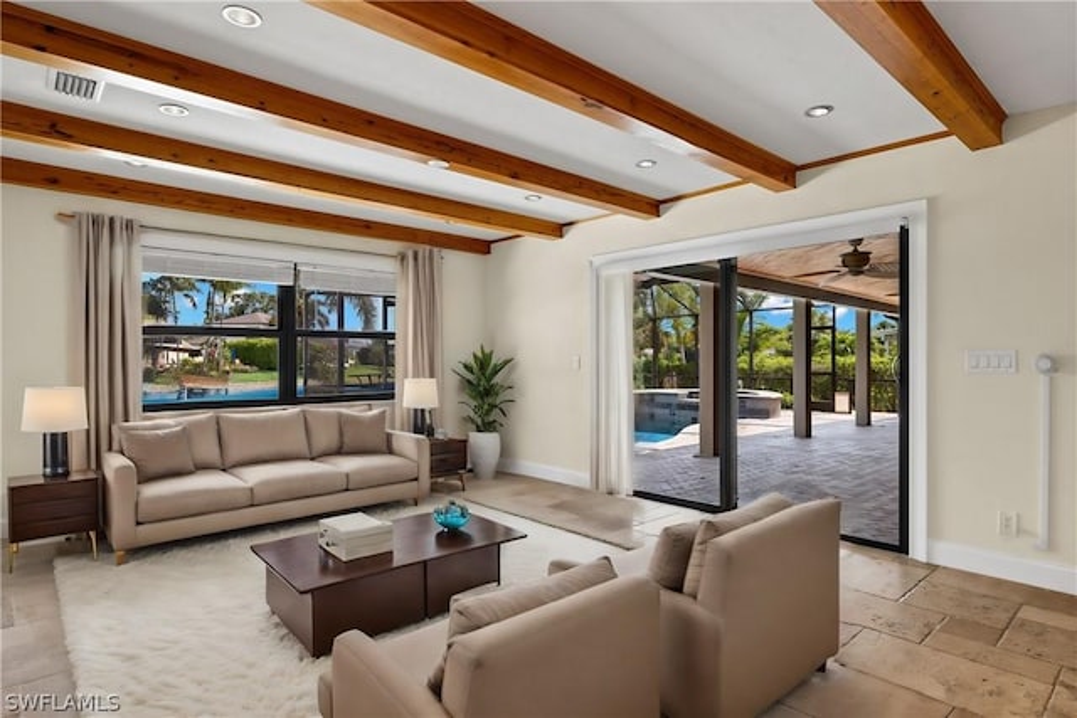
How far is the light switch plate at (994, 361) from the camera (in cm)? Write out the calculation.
Opposite edges: (965, 361), (1016, 361)
Physical size ≈ 30.5 cm
Size in pixels = 1016 - 965 = 51 px
Focal length ≈ 620 px
Depth = focal length · physical size / size in pixels = 620 · 30.5 / 51 = 370.8 cm
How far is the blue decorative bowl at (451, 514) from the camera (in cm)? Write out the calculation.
Opposite edges: (432, 514), (470, 514)
Physical size ≈ 21.1 cm
Size in pixels = 470 - 432 = 38 px
Depth = focal length · physical size / size in pixels = 620 · 21.1 / 38 = 344.3 cm
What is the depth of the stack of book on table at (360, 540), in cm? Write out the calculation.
Opposite edges: (318, 543), (392, 529)
Physical size ≈ 37.2 cm
Size in pixels = √((392 - 318)² + (543 - 529)²) = 75 px
Depth = focal length · physical size / size in pixels = 620 · 37.2 / 75 = 307.5 cm
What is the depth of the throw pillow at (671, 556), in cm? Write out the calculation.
Opposite edges: (684, 522), (666, 589)
Physical size ≈ 24.5 cm
Size in pixels = √((684 - 666)² + (589 - 522)²) = 69 px
Depth = focal length · physical size / size in pixels = 620 · 24.5 / 69 = 220.1 cm
